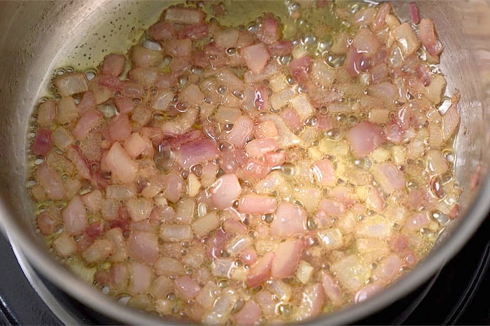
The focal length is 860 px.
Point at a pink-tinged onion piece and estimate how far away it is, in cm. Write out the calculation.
Location: (196, 153)
Opposite edges: (176, 158), (217, 148)
Apparent size = √((217 - 176)² + (158 - 148)²) = 42 px
Real size ≈ 1.5 cm
Depth = focal length × real size / apparent size = 860 × 1.5 / 42 = 30.7 cm
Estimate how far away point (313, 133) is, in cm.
31.0
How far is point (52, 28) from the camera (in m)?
0.336
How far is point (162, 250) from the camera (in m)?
0.291
